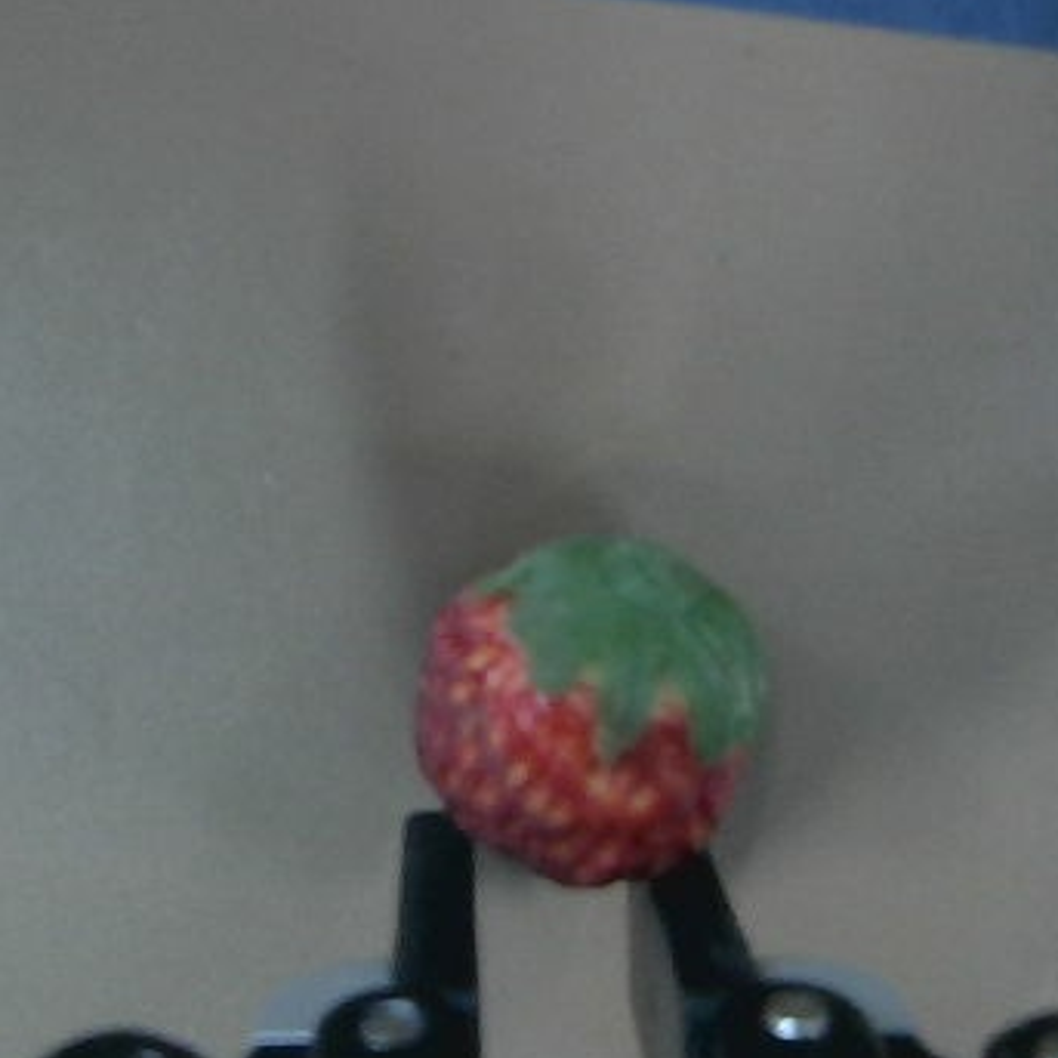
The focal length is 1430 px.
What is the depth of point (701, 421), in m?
0.14
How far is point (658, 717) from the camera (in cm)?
13.0
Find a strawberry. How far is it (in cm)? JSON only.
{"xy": [593, 686], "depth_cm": 13.0}
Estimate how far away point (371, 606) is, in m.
0.15
